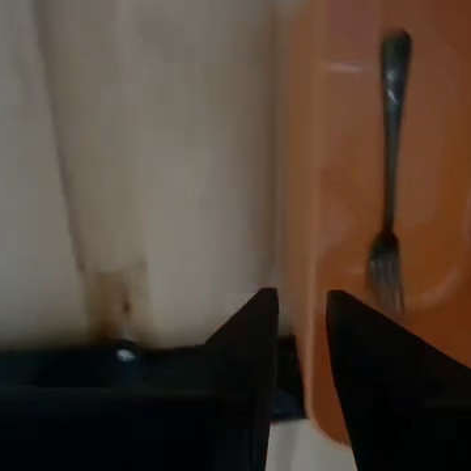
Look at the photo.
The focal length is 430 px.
In the left-right direction, how far is the dark fork near column 386, row 185 from the fingers, in cm? Round it. Answer in JSON. Count right as positive.
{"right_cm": 7}

how much further forward from the jaw tips to the dark fork near column 386, row 185
(Unit: cm) Round it. Answer in JSON.
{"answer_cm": 21}

